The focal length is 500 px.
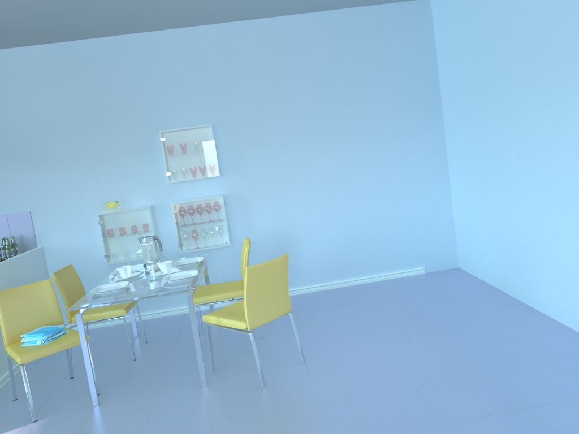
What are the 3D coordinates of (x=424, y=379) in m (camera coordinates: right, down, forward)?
(0.71, 0.86, 2.66)

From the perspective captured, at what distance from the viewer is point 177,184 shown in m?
4.47

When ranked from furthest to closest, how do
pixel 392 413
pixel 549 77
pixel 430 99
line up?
pixel 430 99, pixel 549 77, pixel 392 413

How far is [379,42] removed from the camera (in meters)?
4.52

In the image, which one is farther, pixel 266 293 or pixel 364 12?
pixel 364 12

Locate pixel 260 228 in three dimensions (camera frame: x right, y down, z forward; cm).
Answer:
(-27, 10, 458)

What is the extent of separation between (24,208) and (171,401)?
2506mm

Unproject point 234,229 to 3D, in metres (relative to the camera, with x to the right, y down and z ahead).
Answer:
(-0.50, 0.11, 4.56)

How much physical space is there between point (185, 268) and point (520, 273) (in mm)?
2387

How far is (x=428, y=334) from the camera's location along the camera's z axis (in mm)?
3257

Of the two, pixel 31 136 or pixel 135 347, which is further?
pixel 31 136

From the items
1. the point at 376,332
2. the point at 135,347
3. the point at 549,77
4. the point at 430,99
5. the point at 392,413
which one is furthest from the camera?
the point at 430,99

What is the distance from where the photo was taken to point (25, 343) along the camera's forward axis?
300 cm

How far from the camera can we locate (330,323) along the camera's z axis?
12.3 ft

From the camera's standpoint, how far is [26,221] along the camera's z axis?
14.3ft

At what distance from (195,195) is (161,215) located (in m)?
0.35

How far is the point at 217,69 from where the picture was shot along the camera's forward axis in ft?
14.5

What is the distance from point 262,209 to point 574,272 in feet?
8.38

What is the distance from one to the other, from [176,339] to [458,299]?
2.21 m

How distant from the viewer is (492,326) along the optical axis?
128 inches

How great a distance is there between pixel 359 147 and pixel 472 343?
2.16m

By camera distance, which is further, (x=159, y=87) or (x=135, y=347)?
(x=159, y=87)

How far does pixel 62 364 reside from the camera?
145 inches
